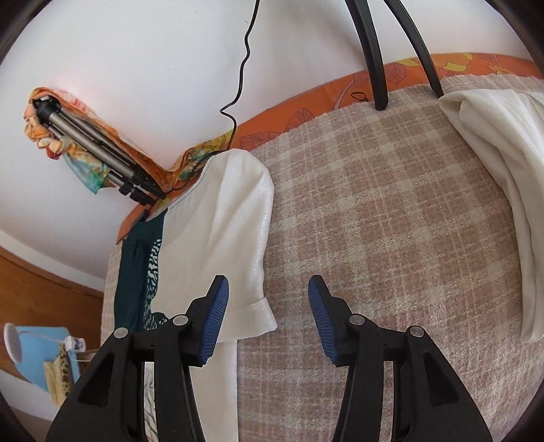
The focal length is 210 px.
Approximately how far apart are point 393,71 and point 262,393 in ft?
1.111

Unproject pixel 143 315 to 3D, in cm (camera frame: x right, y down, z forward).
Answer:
(-16.9, 12.4, 22.8)

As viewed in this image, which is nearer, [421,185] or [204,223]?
[421,185]

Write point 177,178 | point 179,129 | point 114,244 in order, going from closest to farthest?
point 179,129
point 177,178
point 114,244

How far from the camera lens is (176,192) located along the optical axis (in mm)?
302

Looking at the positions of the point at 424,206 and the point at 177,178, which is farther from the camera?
the point at 177,178

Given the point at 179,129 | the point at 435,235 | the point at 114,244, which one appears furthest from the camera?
the point at 114,244

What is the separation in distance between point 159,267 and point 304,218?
201 millimetres

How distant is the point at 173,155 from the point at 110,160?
114mm

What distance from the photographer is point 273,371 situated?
0.367 ft

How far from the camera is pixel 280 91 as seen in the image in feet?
0.778

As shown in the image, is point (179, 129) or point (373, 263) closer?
point (373, 263)

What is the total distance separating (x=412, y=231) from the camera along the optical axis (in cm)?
10.1

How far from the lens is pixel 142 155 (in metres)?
0.275

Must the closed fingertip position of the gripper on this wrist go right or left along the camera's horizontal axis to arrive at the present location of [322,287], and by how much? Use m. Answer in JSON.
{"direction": "right", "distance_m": 0.025}

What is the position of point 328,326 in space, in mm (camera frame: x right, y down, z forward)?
(23, 39, 71)

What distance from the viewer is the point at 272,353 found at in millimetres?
119

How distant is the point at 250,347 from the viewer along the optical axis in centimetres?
12.9

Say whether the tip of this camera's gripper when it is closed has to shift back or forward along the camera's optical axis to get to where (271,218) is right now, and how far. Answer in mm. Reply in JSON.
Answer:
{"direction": "forward", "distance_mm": 39}

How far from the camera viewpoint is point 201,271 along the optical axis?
7.27 inches

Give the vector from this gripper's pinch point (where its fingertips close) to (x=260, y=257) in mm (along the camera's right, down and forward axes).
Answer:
(-6, -13, 21)

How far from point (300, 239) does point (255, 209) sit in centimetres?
4.8

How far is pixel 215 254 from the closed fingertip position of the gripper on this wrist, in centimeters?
6.8

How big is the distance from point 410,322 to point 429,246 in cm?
4.3

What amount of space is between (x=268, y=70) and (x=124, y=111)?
22.2 centimetres

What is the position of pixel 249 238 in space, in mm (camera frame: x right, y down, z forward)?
(-14, 11, 162)

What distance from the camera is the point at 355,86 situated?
185 millimetres
